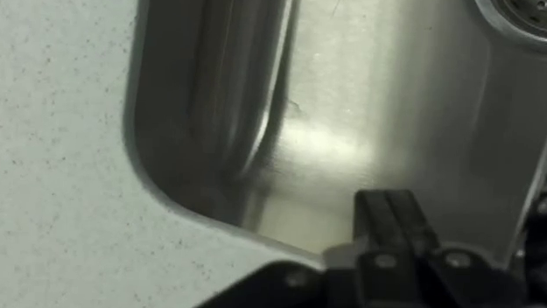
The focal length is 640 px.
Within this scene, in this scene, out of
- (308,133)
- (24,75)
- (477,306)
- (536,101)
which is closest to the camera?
(477,306)

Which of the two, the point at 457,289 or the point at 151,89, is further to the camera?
the point at 151,89

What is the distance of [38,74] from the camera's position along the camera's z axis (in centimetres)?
32.5

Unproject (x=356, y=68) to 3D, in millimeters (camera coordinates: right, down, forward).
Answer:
(56, -58, 432)

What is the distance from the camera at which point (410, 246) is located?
0.137 metres

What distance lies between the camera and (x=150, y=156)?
34.0 cm

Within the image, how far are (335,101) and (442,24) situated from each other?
0.085 metres

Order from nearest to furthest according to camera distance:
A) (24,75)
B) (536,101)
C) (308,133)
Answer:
1. (24,75)
2. (536,101)
3. (308,133)

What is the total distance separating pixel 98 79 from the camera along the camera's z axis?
0.315m

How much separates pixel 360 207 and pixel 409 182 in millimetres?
282

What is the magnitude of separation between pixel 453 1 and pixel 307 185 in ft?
0.503

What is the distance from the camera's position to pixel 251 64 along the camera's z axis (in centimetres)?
43.3

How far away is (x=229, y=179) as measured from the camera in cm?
42.9

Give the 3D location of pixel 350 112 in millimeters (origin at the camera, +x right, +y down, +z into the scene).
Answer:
(52, -29, 439)

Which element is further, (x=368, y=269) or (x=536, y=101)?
(x=536, y=101)

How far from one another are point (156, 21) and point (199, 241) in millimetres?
111

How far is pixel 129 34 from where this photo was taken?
0.998 ft

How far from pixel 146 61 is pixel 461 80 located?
0.208 metres

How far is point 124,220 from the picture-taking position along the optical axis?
12.98 inches

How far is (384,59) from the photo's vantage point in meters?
0.427

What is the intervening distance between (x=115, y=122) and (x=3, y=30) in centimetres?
7.6

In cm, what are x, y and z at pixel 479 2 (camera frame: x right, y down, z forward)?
(12.9, -9.6, 40.5)

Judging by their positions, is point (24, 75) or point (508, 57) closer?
point (24, 75)
